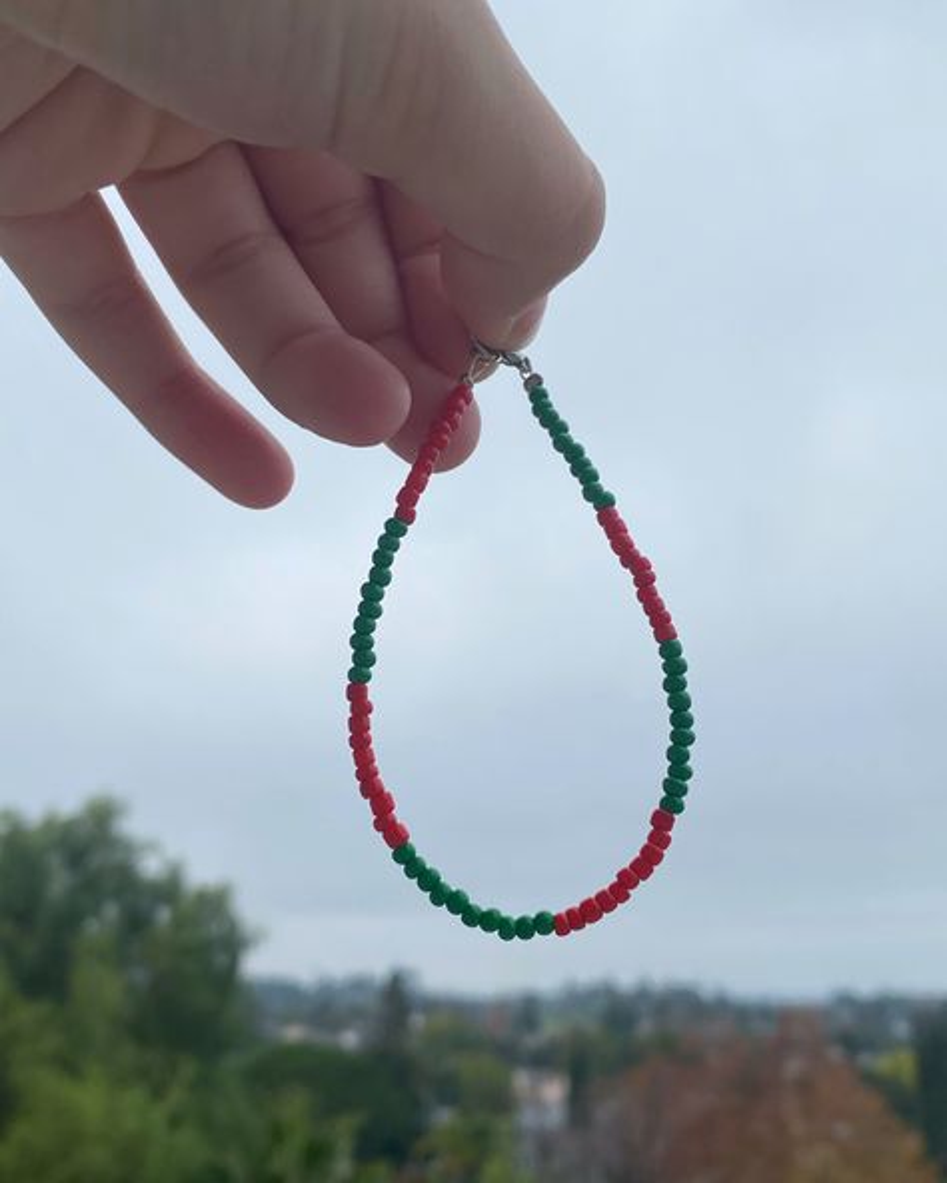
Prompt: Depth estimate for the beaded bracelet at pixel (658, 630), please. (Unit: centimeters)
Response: 30.9

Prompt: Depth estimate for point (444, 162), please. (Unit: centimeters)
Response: 25.6

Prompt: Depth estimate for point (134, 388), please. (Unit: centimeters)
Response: 33.2

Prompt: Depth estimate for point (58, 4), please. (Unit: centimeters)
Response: 24.2

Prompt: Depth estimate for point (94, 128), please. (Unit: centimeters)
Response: 30.2

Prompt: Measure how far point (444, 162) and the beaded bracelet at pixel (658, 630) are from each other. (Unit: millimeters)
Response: 78

